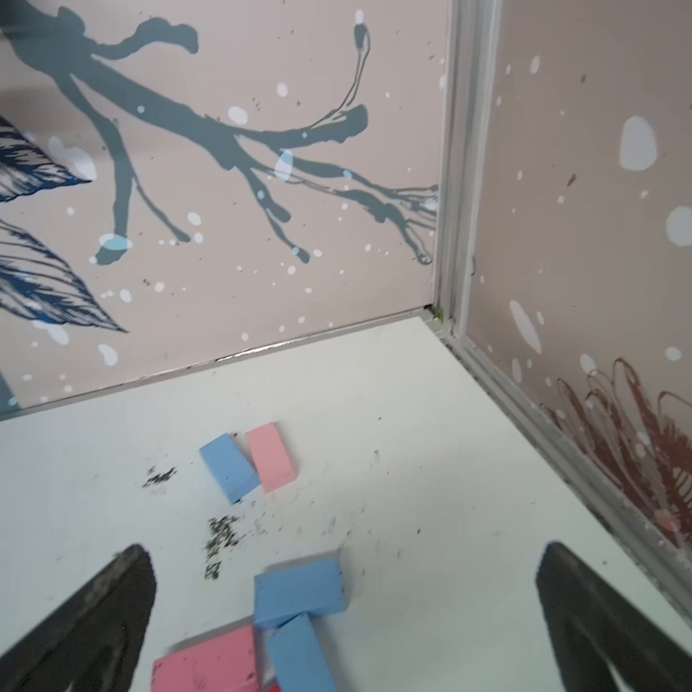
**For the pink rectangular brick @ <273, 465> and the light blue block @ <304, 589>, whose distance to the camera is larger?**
the pink rectangular brick

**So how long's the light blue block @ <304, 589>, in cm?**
5.9 cm

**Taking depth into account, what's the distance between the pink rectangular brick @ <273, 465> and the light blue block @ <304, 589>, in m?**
0.104 m

